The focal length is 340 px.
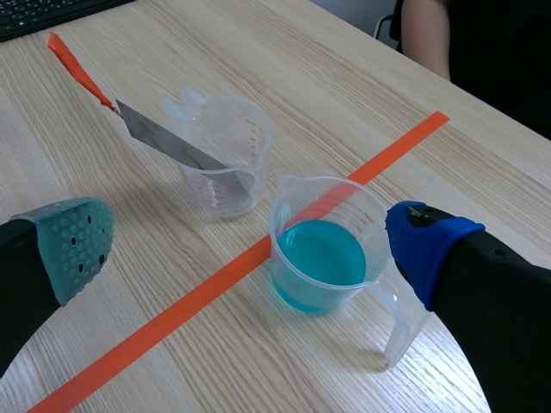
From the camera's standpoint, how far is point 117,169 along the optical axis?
37.7 centimetres

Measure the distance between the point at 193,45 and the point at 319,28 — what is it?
0.20 meters

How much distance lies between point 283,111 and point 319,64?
0.11 m

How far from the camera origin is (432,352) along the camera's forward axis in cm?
28.1

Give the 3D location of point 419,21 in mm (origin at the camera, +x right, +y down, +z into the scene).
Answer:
(247, -326, 591)

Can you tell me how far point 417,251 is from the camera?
9.7 centimetres

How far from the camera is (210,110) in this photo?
1.047 ft

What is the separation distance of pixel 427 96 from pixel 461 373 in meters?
0.34

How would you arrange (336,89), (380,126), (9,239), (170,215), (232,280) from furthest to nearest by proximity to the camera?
(336,89) → (380,126) → (170,215) → (232,280) → (9,239)

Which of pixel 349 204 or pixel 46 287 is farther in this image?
pixel 349 204

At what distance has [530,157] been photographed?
0.40 m

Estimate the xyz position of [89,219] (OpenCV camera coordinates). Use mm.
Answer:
(-56, 4, 98)

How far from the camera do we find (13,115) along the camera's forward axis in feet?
1.37

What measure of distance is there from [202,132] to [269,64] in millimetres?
211

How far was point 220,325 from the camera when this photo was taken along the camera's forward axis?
0.29m

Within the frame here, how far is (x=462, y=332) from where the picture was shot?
0.08 metres

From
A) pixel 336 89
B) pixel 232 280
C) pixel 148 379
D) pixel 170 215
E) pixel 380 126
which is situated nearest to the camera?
pixel 148 379

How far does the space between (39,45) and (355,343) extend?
0.59 meters

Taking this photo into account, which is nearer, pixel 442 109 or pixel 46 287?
pixel 46 287

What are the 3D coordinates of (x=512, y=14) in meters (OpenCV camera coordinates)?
(0.346, -0.284, 0.495)

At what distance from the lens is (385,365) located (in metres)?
0.28

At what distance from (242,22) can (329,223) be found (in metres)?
0.41

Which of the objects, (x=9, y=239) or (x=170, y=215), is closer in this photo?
(x=9, y=239)
